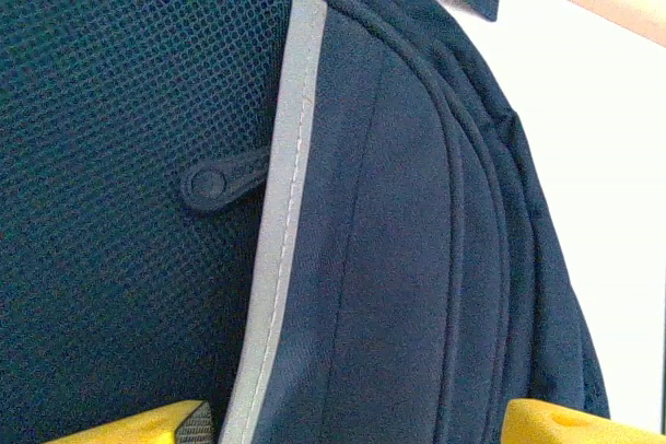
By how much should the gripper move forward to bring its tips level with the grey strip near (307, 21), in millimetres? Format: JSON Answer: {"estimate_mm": 49}
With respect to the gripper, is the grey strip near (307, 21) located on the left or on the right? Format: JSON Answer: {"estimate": "left"}
